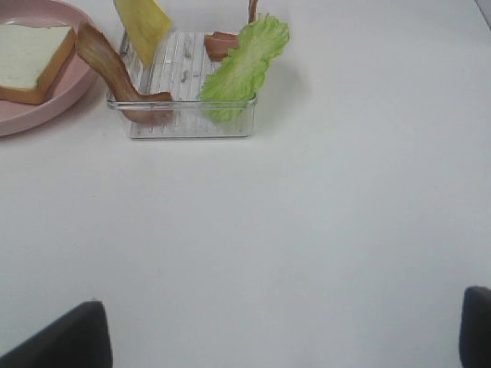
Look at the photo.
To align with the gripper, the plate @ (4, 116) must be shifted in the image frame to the right.
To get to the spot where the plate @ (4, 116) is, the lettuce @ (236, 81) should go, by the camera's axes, 23 cm left, 3 cm down and 1 cm forward.
